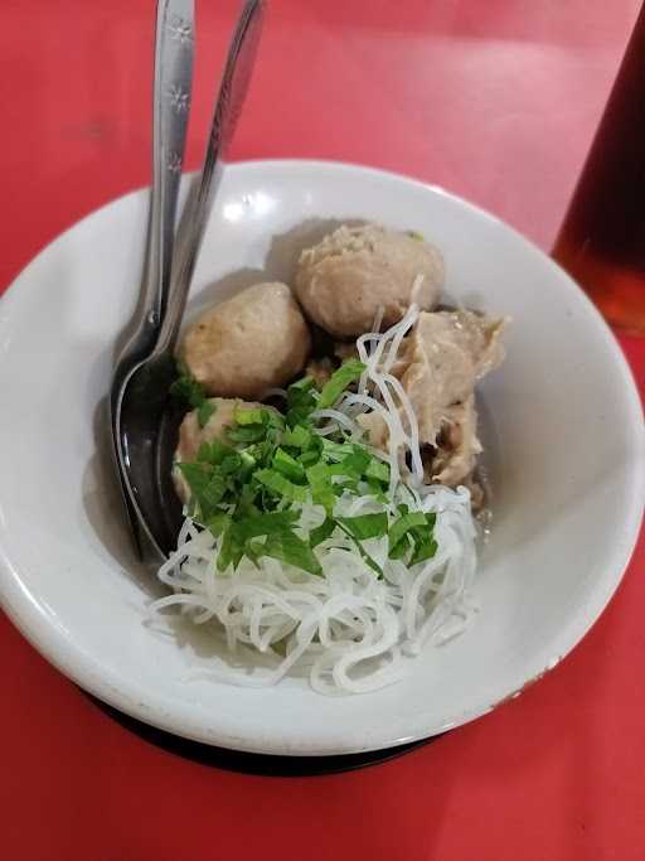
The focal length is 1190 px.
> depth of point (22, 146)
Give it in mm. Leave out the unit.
468
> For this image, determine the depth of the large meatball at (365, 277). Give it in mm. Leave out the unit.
355
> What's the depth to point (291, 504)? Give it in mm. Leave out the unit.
327
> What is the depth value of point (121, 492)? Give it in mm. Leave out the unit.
347
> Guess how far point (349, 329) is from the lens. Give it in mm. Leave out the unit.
364
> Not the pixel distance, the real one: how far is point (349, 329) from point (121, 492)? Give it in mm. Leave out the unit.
85
